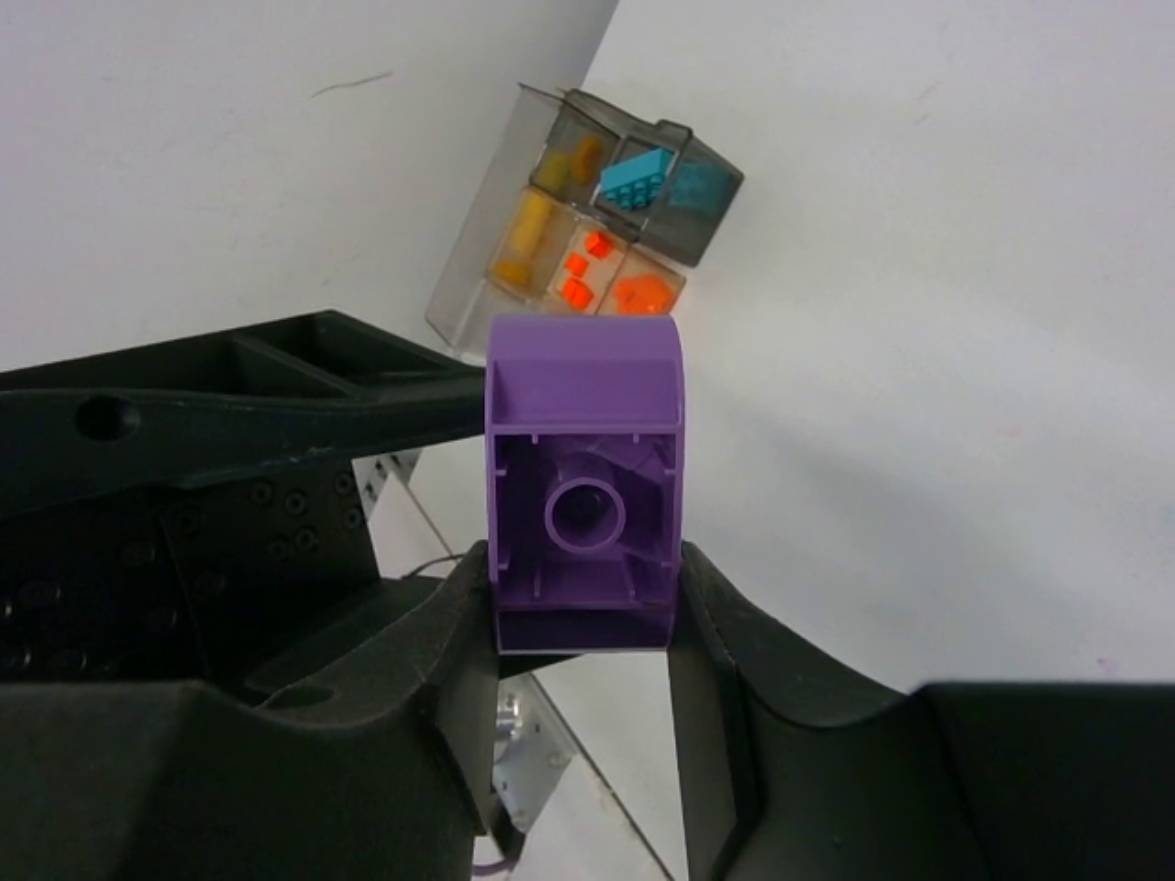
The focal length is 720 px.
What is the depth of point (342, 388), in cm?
14.9
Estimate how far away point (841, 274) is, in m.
0.431
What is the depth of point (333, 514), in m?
0.190
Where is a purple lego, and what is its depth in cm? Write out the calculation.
Position in the image: (584, 393)
Edge pixels: (585, 318), (585, 650)
Apparent span = 650 − 318 = 332 px
Physical span ≈ 5.9 cm
Depth = focal length × physical span ÷ apparent span = 720 × 5.9 ÷ 332 = 12.8 cm
